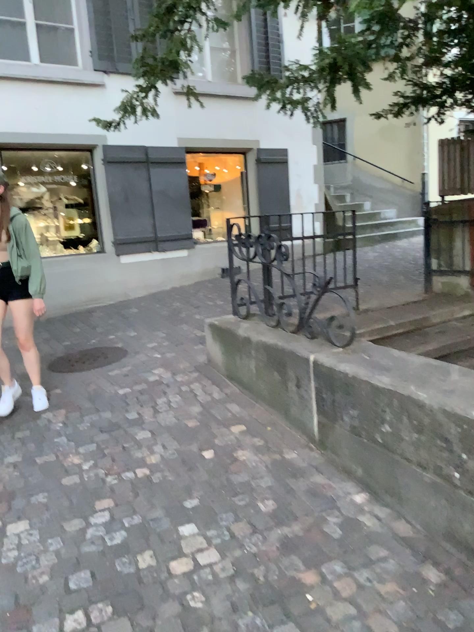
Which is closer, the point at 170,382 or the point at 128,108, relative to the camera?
the point at 128,108

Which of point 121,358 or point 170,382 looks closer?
point 170,382

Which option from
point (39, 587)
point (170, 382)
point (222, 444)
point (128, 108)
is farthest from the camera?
point (170, 382)

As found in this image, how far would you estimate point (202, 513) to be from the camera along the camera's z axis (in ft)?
8.07

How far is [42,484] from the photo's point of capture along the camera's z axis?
2793 mm

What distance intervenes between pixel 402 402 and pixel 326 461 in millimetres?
772

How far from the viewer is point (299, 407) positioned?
10.2ft

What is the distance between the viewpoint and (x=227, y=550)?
220cm

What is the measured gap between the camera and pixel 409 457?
2285mm

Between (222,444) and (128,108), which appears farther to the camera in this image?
(222,444)

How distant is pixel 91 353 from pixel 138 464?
2.07m

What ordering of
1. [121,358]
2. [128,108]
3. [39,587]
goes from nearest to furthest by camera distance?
[39,587] → [128,108] → [121,358]

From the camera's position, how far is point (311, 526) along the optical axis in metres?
2.34

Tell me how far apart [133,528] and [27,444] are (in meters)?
1.21

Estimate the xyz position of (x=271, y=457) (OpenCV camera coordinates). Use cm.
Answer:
(20, 83, 294)

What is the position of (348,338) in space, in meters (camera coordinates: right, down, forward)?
(0.69, 0.18, 3.25)

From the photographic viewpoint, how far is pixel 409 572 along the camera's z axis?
204 centimetres

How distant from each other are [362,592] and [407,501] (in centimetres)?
51

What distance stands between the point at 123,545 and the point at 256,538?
57 centimetres

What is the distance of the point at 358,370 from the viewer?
2.62 m

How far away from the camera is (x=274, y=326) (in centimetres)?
380

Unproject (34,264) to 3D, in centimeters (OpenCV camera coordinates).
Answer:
(-136, -30, 355)

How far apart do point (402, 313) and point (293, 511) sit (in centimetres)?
299
